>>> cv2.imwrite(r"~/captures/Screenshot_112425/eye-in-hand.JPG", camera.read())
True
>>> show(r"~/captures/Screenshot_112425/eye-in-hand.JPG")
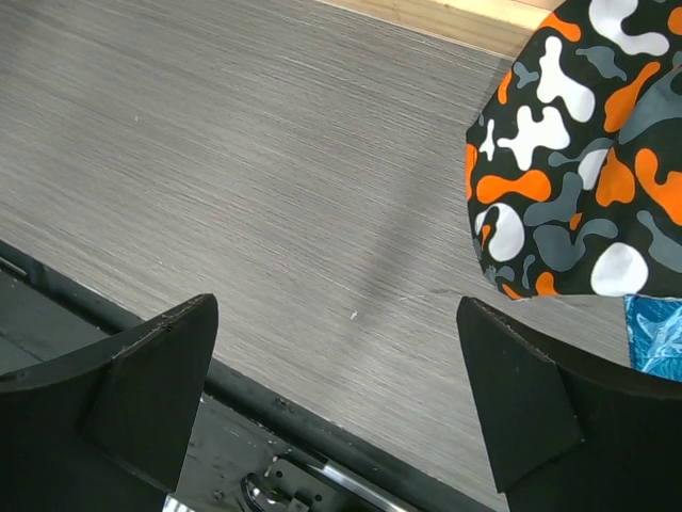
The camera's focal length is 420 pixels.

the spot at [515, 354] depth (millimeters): 100
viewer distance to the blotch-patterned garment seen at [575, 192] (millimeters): 294
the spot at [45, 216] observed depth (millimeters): 426
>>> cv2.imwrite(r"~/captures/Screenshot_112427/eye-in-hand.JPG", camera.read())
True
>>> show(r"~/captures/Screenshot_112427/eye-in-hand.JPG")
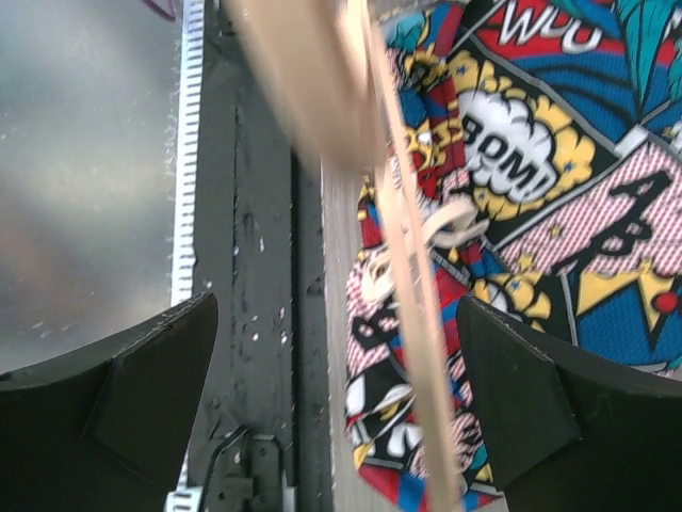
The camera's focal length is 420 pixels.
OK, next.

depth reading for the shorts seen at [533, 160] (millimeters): 345
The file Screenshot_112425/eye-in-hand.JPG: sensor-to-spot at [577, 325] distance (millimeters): 340
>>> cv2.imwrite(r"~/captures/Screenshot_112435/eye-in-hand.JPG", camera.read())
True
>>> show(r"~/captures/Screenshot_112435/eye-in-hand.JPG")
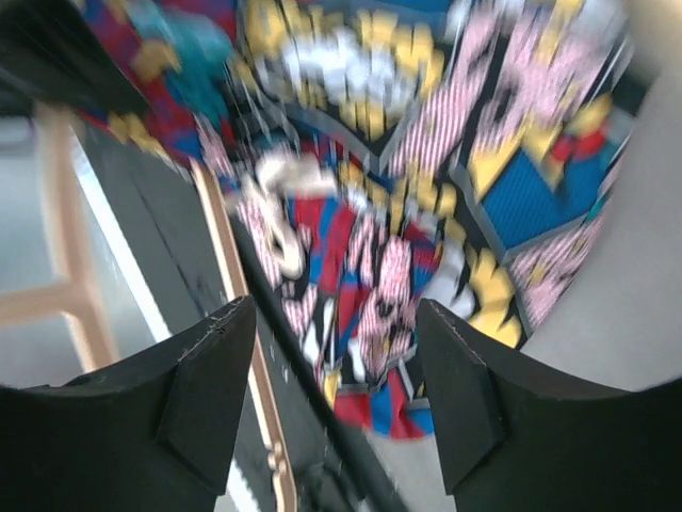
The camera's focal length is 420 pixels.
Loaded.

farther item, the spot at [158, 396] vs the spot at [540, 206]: spot at [540, 206]
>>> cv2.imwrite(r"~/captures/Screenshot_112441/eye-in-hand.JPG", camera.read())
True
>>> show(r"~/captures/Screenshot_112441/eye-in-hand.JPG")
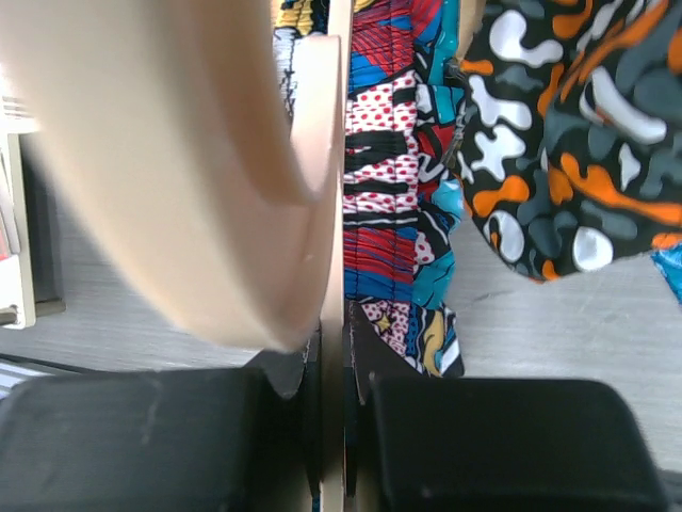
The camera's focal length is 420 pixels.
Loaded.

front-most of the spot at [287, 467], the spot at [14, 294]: spot at [287, 467]
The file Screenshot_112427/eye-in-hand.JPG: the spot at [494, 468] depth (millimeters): 112
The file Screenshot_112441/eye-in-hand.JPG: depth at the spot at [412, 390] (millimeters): 39
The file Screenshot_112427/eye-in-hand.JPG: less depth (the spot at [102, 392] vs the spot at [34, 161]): spot at [102, 392]
